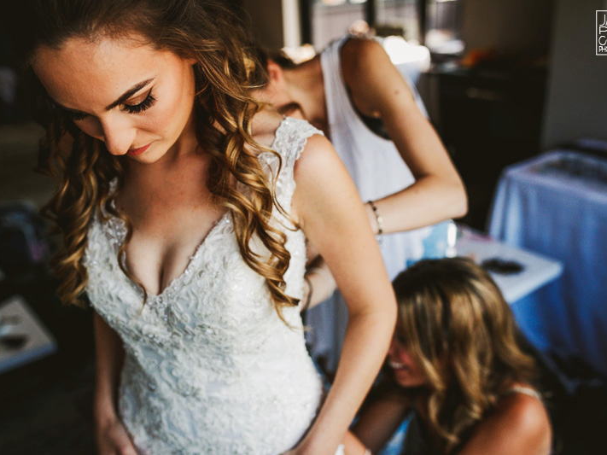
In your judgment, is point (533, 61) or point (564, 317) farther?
point (533, 61)

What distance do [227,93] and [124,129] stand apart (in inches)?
6.9

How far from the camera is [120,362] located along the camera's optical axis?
1.33 metres

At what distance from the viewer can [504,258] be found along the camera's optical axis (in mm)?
2726

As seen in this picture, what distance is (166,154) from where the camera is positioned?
1080 millimetres

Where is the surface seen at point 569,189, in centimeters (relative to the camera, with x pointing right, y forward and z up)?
(154, 331, 22)

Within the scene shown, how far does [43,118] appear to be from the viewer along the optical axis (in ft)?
3.68

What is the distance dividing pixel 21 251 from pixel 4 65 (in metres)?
9.45

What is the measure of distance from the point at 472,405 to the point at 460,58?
6.19m

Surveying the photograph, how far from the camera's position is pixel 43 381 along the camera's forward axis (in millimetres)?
3409

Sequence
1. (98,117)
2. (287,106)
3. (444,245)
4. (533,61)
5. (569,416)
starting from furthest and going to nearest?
1. (533,61)
2. (569,416)
3. (444,245)
4. (287,106)
5. (98,117)

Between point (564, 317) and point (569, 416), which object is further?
point (564, 317)

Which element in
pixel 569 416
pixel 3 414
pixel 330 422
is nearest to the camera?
pixel 330 422

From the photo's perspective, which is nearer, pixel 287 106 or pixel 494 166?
pixel 287 106

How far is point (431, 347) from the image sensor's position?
1521 mm

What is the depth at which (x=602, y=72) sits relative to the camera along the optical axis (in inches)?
167

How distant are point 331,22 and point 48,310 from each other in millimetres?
6408

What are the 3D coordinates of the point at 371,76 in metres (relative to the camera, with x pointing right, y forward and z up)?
(0.16, 1.32, 0.35)

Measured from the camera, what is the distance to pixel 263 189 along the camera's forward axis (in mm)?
937

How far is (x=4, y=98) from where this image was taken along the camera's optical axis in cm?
1125

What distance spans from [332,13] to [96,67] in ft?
27.3

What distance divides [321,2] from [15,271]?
6.26m

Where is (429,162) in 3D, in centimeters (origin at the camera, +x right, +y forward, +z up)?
(28, 129, 15)
